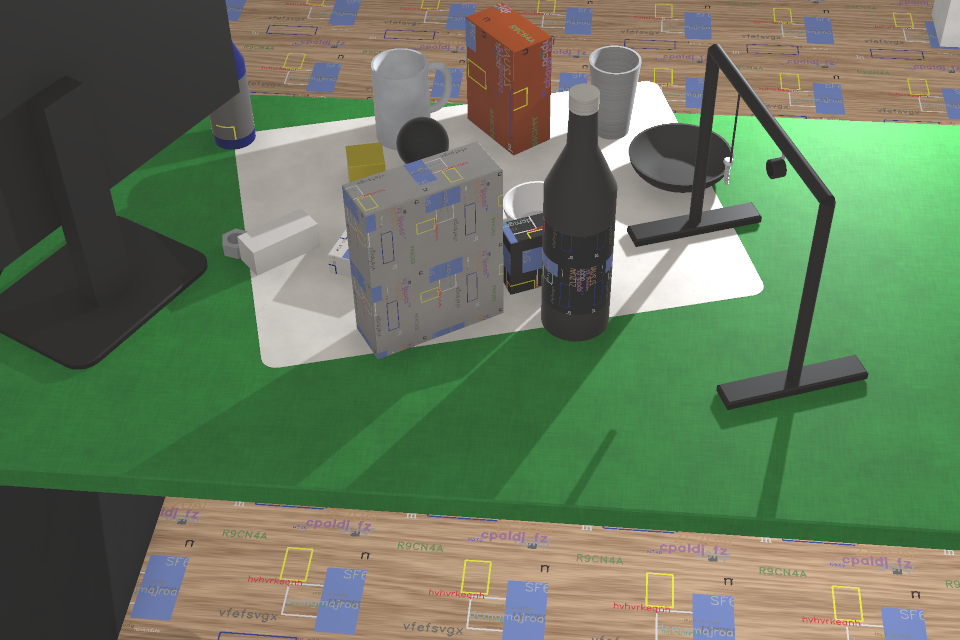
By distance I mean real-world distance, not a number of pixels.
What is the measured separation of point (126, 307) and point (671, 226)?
2.097 ft

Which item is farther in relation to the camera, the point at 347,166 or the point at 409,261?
the point at 347,166

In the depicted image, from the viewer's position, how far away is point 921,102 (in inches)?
125.13

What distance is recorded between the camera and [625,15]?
347.0cm

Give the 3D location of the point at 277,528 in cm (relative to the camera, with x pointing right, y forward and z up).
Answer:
(-33.5, 231.8, -34.5)

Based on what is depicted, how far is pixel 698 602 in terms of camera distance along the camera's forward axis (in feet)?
7.210

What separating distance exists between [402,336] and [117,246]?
0.340 metres

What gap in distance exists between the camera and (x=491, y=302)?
1556 mm

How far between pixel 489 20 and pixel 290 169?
31.3cm

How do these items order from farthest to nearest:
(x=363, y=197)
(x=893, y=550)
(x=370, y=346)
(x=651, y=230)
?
(x=893, y=550), (x=651, y=230), (x=370, y=346), (x=363, y=197)

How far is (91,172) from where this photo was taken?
1.486 m

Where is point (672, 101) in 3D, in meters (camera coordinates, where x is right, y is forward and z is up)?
(0.439, 3.197, 0.499)

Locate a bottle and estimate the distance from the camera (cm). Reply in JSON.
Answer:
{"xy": [578, 228], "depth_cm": 143.2}

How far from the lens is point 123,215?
171.6cm

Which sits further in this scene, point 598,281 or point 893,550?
point 893,550

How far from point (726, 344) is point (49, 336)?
745 millimetres

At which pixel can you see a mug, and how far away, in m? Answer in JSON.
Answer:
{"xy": [403, 90], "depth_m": 1.741}

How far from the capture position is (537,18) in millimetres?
3467

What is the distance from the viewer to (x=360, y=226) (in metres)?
1.414
